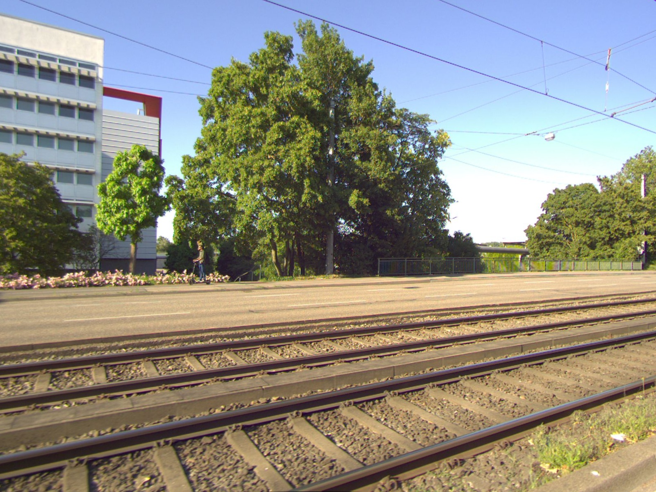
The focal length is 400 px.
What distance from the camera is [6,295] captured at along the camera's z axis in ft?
45.6

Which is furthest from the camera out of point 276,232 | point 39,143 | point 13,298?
point 39,143

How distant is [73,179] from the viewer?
42745mm

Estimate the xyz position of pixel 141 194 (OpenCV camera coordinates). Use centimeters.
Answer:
(-900, -236, 1914)

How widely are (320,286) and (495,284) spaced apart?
862cm

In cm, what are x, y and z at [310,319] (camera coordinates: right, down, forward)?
(-40, 159, 903)

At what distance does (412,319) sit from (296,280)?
39.2 ft

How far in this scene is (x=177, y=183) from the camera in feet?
83.3

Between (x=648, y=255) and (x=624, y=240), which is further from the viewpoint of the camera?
(x=648, y=255)

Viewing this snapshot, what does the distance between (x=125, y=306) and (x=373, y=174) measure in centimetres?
1668

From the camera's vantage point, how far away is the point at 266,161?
67.1 feet

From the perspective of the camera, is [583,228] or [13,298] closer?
[13,298]

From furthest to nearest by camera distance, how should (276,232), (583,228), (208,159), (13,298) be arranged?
(583,228)
(208,159)
(276,232)
(13,298)

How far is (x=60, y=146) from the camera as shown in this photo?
42.2m

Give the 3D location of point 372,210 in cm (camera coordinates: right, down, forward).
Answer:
(303, -233, 2756)

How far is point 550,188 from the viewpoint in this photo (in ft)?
186

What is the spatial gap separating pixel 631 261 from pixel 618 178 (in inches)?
729

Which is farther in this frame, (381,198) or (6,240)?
(6,240)

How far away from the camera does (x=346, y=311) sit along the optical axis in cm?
1071

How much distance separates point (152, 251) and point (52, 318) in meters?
57.3

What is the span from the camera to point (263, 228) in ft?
73.8

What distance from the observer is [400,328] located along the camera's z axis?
8953 mm

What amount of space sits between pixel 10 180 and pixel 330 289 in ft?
81.3
